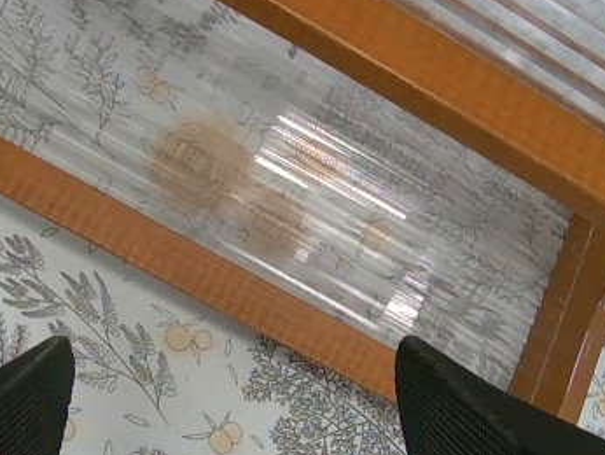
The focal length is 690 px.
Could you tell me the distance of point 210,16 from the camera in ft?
1.066

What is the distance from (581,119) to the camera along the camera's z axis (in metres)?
0.177

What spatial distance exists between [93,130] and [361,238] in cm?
13.1

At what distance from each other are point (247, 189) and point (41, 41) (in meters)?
0.113

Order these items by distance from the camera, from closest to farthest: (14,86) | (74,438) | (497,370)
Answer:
(74,438), (14,86), (497,370)

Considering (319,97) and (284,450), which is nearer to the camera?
(284,450)

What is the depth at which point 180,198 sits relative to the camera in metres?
0.304

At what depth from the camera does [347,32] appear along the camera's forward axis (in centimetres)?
16.2

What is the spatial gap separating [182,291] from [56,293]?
0.180 feet

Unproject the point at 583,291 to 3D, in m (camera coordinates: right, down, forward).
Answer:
(0.127, 0.029, 0.323)

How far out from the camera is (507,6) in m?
0.381

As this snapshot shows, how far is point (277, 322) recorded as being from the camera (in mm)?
282

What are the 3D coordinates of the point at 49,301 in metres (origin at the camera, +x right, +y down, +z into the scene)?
(-0.106, 0.031, 0.278)

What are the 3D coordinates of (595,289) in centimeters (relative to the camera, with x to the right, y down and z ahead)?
(13.0, 2.8, 31.7)

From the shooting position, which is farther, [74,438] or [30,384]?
[74,438]

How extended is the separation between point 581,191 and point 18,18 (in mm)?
246

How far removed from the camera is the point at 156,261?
27.3 cm

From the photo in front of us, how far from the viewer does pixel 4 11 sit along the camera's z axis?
298 millimetres

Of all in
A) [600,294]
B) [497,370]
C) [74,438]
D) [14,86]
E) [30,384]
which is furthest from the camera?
[497,370]

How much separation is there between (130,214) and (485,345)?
0.179m

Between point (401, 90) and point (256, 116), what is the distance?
6.42 inches

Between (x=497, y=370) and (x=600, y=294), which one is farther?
(x=497, y=370)

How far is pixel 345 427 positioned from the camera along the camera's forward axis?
0.305 meters
